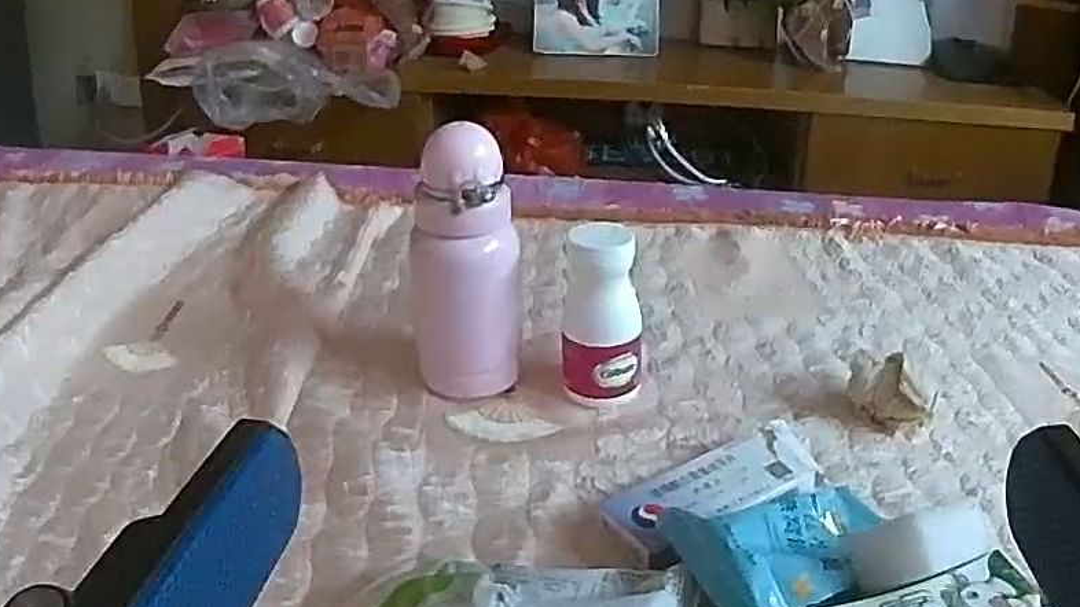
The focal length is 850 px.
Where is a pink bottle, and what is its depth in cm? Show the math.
Position in the image: (467, 268)
Edge pixels: (408, 260), (521, 260)
Span in pixels = 521 - 408 = 113 px
Physical span ≈ 6.7 cm
Distance from the camera = focal length · physical span / span in pixels = 850 · 6.7 / 113 = 50.4 cm
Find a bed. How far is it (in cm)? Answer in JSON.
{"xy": [940, 297], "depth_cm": 67.5}
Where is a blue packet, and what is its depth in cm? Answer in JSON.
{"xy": [768, 550], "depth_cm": 34.8}
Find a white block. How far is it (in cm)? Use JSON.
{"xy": [921, 543], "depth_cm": 32.5}
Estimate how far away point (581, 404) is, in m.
0.514
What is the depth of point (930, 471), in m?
0.459
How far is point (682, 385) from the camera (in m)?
0.542
